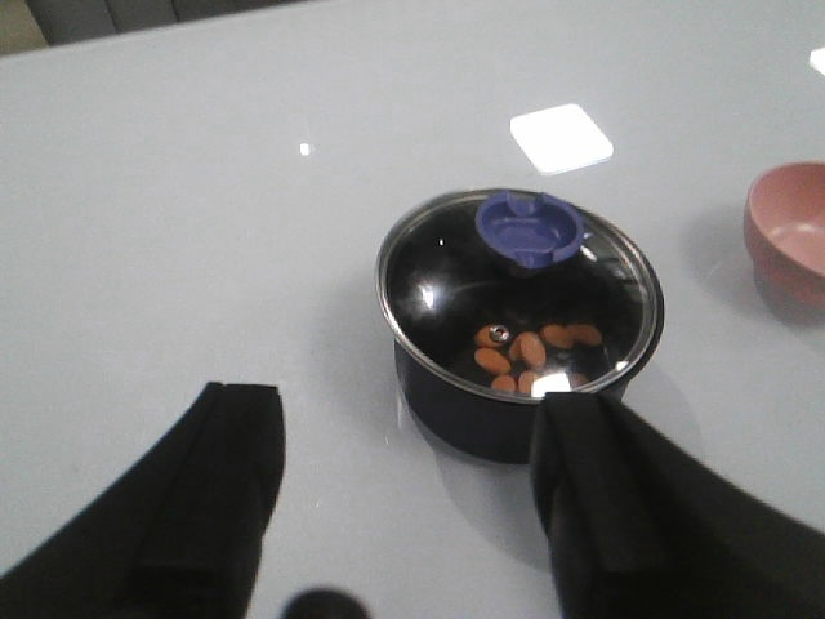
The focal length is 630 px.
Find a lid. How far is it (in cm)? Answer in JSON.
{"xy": [571, 328], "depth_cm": 39.9}
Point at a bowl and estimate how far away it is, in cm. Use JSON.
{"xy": [786, 199], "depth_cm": 52.4}
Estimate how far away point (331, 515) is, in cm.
39.4
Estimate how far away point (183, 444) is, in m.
0.10
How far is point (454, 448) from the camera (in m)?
0.42
